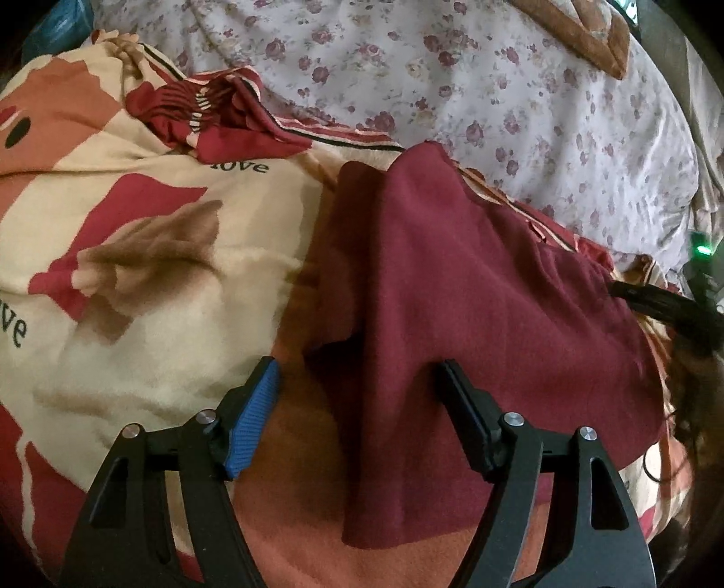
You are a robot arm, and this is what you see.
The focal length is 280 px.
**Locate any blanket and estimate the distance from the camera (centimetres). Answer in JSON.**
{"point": [136, 281], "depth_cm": 12}

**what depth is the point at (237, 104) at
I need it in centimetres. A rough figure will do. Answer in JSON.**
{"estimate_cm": 22}

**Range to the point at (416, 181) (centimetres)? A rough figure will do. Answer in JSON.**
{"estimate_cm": 17}

